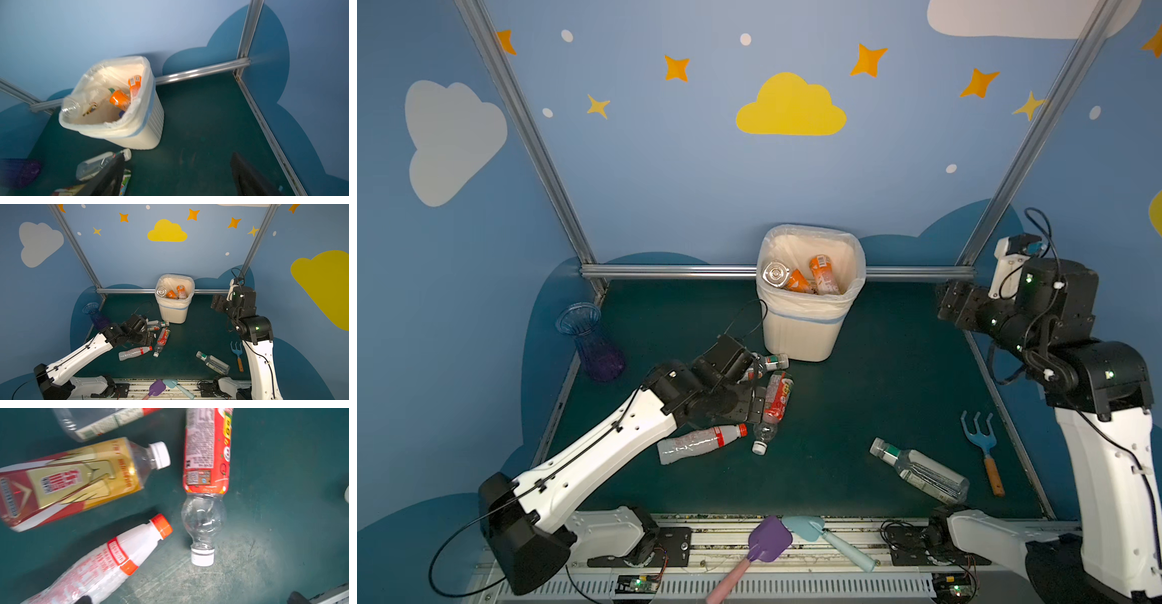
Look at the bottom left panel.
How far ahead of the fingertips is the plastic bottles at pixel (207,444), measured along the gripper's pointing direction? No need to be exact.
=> The plastic bottles at pixel (207,444): 16 cm.
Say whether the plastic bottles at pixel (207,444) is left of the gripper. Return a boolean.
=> False
